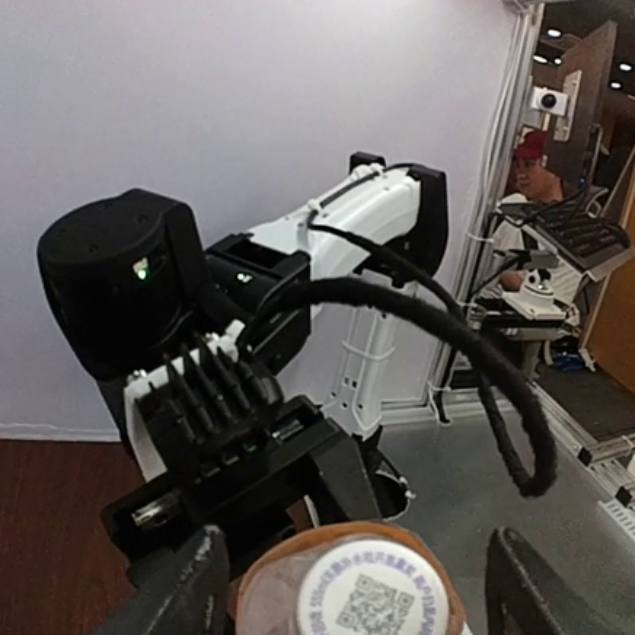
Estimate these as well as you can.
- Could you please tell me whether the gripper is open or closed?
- The gripper is open, with its two dark fingers spread apart.
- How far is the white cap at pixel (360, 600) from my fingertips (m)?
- 0.019 m away.
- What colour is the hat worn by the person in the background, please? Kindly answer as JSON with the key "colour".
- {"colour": "red"}
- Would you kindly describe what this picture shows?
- A black and white robot arm stands beside a pale wall, with a bottle topped by a QR-coded cap between dark gripper fingers in the foreground and a seated person in the background at the right.
